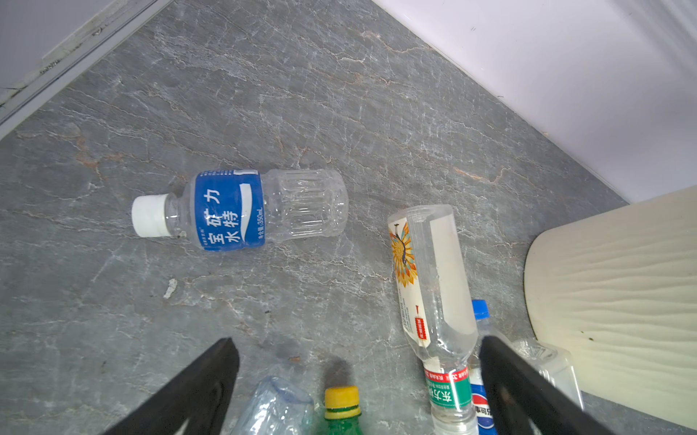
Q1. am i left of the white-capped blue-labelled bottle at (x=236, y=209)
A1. no

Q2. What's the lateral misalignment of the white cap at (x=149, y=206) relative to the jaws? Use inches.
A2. left by 5.9 in

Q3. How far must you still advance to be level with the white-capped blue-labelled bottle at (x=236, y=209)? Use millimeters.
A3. roughly 107 mm

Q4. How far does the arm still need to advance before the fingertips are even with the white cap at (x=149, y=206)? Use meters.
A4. roughly 0.105 m

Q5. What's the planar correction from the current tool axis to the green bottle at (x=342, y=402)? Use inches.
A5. left by 0.3 in / down by 5.4 in

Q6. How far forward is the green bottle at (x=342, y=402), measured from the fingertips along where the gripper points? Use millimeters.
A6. roughly 57 mm

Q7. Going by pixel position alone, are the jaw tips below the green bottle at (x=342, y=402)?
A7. no

